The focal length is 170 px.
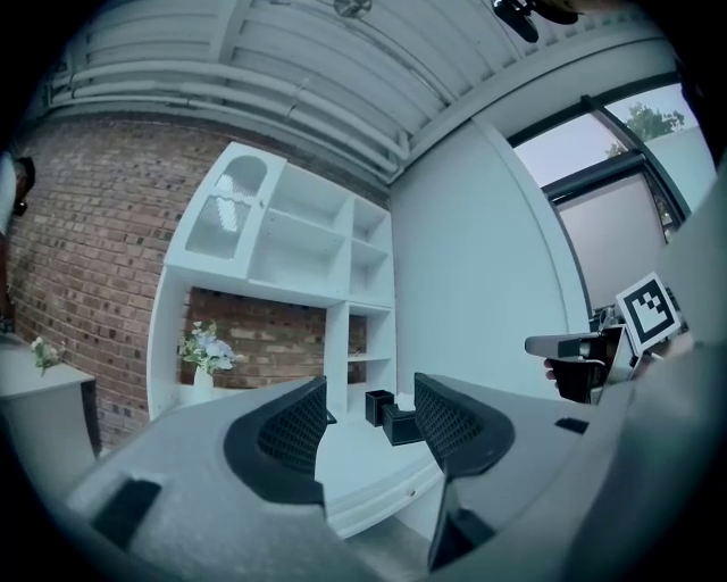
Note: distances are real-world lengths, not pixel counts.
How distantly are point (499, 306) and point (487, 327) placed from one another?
12.3 cm

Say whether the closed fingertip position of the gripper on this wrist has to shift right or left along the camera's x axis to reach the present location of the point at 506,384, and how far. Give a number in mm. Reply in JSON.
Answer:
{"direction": "right", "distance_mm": 644}

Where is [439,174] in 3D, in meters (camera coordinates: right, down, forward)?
(0.588, -0.946, 1.172)

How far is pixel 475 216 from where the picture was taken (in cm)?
89.8

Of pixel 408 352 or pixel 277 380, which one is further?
pixel 408 352

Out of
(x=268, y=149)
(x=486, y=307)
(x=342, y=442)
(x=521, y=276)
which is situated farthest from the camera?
(x=268, y=149)

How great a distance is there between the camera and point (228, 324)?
2.195 ft

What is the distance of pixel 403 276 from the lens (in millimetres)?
1305

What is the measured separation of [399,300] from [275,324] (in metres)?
0.875

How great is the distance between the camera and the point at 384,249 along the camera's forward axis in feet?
3.317

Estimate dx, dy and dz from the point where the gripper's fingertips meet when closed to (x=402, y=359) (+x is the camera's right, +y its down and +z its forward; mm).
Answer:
(250, 434, 1046)

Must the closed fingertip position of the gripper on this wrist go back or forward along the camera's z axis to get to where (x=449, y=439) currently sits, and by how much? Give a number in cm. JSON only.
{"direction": "back", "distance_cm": 5.3}

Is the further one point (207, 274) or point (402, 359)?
point (402, 359)

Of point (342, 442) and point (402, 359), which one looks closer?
point (342, 442)

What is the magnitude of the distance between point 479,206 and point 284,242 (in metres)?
1.157

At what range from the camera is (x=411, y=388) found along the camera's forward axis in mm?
1040

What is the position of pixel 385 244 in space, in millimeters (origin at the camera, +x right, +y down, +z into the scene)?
(117, -279, 1010)

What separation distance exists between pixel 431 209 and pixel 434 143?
2.513 ft

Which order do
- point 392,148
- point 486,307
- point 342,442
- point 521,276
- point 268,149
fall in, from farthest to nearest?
point 392,148
point 268,149
point 486,307
point 521,276
point 342,442

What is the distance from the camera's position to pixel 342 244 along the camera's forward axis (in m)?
0.835

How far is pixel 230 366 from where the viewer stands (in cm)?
44.3

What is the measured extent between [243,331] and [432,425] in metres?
0.888

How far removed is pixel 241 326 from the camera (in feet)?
2.296

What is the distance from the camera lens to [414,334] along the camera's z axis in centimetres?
112.7

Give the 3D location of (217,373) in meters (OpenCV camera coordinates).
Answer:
(-0.670, 0.371, 0.586)

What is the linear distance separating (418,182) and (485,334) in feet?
4.376

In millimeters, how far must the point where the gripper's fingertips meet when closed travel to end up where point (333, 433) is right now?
572
